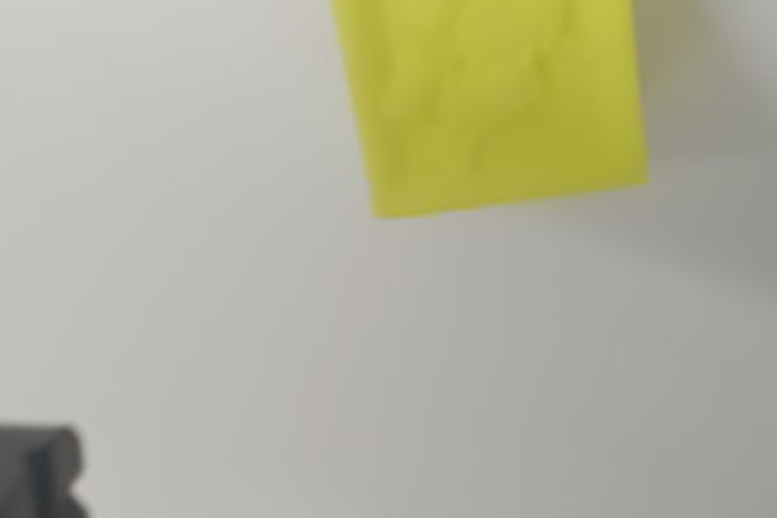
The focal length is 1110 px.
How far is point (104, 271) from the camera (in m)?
0.277
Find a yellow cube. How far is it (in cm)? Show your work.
Pixel: (486, 29)
Edge pixels: (346, 76), (633, 36)
Size in the image = √((633 - 346)² + (76 - 36)²) = 290 px
Physical size ≈ 5.4 cm
Depth = focal length × physical size / size in the image = 1110 × 5.4 / 290 = 20.7 cm
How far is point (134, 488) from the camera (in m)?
0.291
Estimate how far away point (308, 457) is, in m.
0.287
